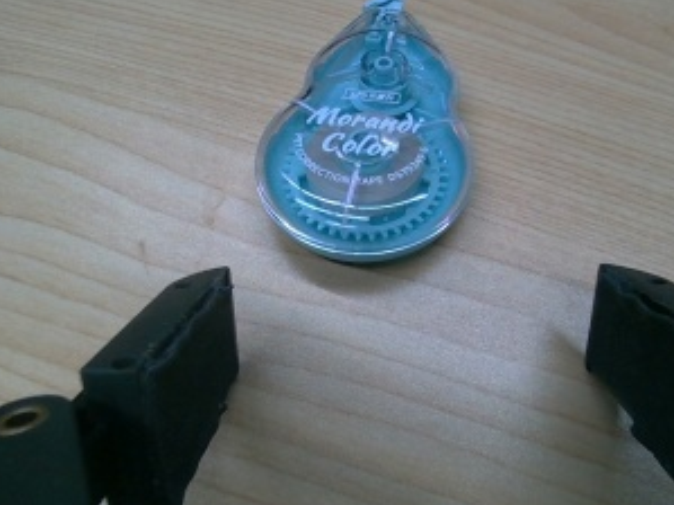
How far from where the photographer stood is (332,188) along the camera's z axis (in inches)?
4.32

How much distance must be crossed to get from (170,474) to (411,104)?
0.093m

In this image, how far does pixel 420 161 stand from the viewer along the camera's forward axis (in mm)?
109

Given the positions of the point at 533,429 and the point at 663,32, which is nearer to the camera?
the point at 533,429

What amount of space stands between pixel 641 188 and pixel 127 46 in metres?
0.157

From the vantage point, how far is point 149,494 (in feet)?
0.205

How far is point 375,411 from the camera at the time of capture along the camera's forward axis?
0.319 feet

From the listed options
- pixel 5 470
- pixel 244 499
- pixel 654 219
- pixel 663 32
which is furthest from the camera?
pixel 663 32

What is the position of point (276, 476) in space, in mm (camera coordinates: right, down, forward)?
(-11, 42, 93)

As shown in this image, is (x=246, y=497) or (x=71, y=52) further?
(x=71, y=52)

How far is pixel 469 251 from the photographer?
0.375 feet

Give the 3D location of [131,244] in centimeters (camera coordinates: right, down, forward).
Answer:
(-4.9, -0.2, 12.1)

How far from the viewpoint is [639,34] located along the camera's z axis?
15.0 cm

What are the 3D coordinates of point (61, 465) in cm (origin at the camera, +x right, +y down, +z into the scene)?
(-2.8, 2.1, 5.0)

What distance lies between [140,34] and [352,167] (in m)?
0.100

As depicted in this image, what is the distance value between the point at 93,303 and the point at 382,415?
0.227 ft

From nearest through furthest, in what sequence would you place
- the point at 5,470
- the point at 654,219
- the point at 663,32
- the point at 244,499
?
the point at 5,470, the point at 244,499, the point at 654,219, the point at 663,32

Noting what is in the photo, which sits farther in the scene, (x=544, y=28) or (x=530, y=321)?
(x=544, y=28)

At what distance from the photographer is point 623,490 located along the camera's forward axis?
3.41 inches

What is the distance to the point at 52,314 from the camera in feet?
0.371

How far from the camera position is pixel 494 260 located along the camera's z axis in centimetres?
11.3

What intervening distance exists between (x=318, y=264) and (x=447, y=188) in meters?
0.034

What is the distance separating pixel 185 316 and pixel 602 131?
4.71 inches
